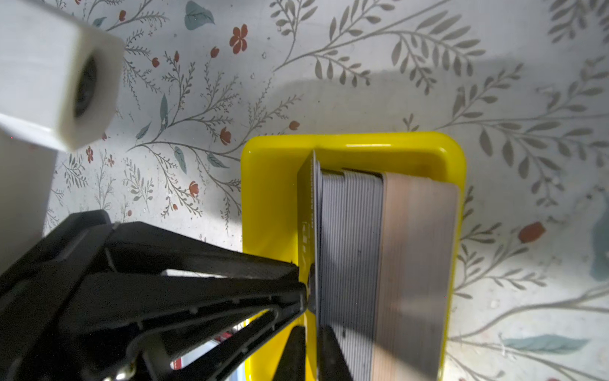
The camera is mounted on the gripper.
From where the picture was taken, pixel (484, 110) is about 0.107 m away.
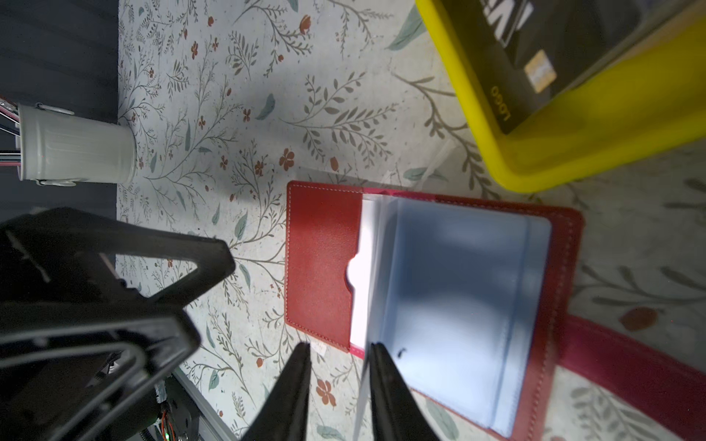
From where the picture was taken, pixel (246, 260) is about 0.235 m away.
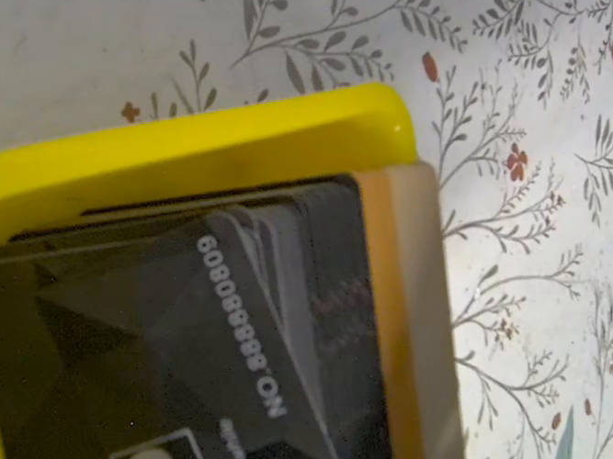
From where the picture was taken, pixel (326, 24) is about 0.170 m away.
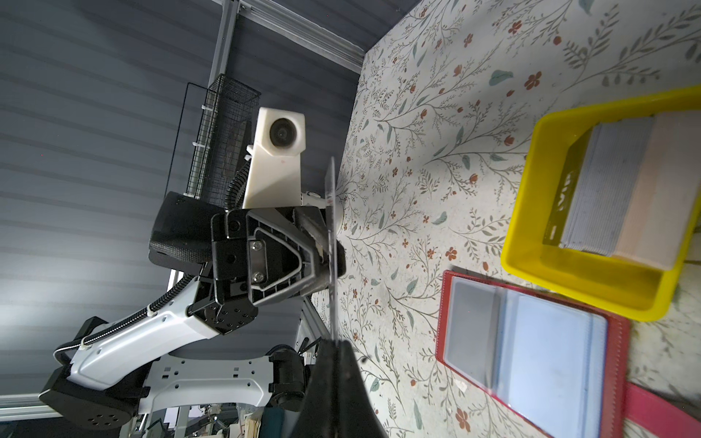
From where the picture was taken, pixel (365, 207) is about 0.542 m away.
